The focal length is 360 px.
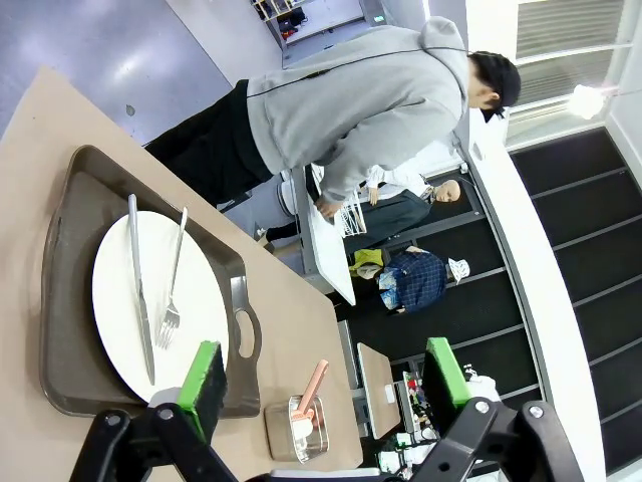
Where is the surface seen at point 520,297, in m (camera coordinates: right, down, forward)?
(2.190, 0.561, 3.559)

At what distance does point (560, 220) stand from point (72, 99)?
4.25m

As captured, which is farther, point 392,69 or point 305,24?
point 305,24

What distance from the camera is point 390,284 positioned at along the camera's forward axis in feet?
10.62

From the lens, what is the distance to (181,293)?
46.7 centimetres

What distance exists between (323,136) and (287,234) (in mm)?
2433

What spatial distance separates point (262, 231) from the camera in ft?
10.76

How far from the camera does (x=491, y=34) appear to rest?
2.46m

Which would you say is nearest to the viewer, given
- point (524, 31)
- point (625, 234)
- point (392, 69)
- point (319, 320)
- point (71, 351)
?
point (71, 351)

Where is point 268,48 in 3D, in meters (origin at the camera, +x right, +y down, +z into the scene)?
(-0.564, -2.160, 3.570)

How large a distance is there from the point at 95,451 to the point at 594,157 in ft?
15.85

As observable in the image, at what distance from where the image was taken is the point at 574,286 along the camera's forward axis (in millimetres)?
3154

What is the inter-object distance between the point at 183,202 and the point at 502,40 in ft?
10.30

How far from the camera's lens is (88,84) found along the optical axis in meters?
1.39

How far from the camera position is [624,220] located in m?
3.03

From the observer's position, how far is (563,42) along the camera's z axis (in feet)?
8.60

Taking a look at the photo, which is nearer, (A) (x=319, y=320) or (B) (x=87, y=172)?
(B) (x=87, y=172)

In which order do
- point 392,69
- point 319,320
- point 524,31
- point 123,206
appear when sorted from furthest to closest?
point 524,31 > point 319,320 > point 392,69 > point 123,206

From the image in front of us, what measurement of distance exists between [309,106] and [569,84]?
3.81 meters

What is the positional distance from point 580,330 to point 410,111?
3.44 meters

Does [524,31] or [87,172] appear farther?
[524,31]

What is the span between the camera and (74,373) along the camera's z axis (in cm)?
27.8

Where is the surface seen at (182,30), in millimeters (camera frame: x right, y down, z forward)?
(-1133, -1773, 2490)
